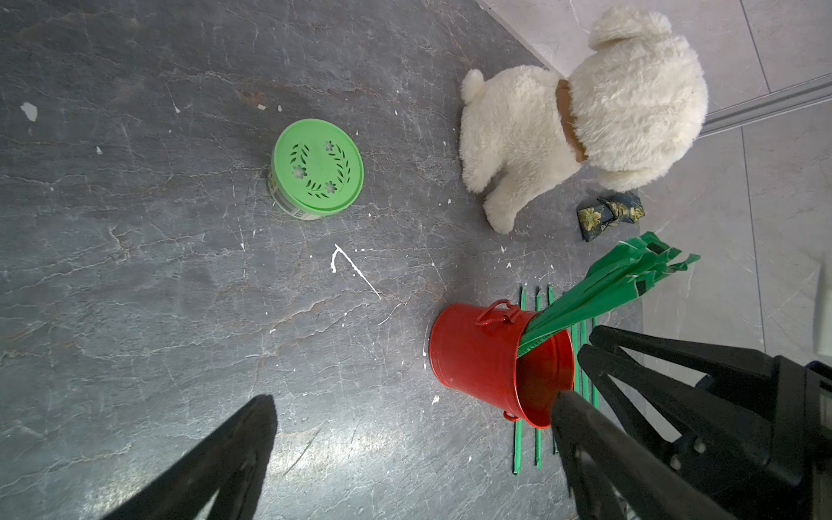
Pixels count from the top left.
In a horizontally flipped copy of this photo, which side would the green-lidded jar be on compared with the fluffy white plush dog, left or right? right
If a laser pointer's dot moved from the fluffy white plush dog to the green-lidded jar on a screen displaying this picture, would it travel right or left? left
